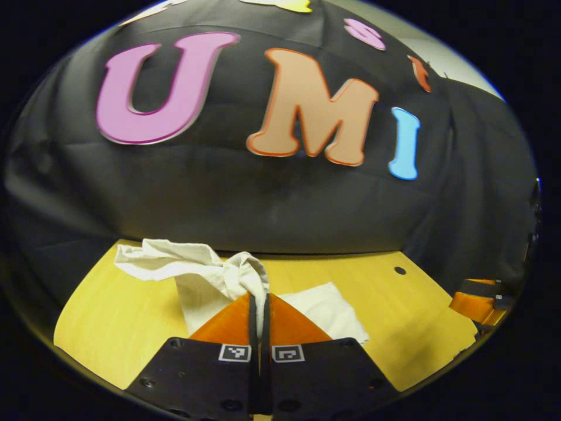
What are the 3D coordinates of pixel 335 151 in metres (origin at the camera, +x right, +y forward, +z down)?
(0.112, 0.349, -0.133)

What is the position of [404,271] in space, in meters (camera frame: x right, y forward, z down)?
(0.400, 0.472, 0.215)

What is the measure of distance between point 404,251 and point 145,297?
822 mm

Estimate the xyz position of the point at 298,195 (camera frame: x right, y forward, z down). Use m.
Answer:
(0.039, 0.392, -0.036)

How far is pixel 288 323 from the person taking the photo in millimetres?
94

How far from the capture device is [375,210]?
0.45m

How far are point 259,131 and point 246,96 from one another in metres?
0.08

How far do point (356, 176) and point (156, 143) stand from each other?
1.386 ft

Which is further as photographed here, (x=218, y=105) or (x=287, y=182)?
(x=287, y=182)

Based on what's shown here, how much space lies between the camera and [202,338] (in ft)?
0.23

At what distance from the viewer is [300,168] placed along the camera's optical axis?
1.176 ft

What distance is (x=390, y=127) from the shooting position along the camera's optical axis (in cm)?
33.0

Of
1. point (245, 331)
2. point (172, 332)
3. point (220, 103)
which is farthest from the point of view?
point (220, 103)

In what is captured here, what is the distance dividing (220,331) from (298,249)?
1.346 ft

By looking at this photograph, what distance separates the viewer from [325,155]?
1.149 feet

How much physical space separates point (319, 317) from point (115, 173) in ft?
1.74

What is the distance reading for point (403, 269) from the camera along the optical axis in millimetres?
487

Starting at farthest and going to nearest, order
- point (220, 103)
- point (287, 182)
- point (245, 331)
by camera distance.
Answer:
point (287, 182) > point (220, 103) > point (245, 331)

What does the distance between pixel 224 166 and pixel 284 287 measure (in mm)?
313

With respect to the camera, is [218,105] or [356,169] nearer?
[218,105]

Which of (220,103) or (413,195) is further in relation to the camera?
(413,195)

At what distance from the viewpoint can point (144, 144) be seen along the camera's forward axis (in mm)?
270

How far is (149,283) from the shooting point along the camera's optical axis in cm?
28.9
